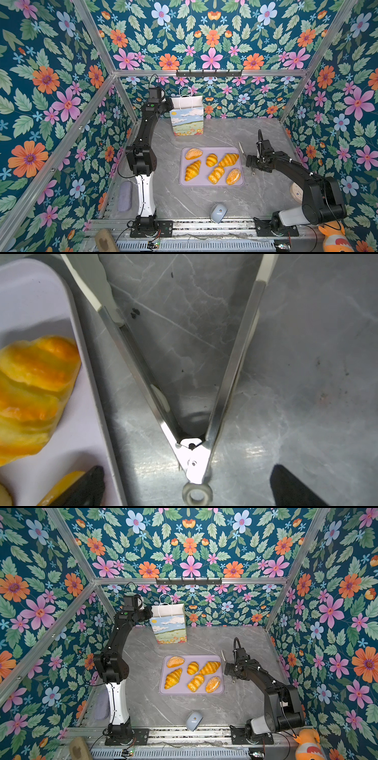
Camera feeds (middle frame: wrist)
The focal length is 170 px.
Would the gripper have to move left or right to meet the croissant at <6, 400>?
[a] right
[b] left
b
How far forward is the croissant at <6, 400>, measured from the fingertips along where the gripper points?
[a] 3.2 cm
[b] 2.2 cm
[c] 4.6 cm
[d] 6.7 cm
a
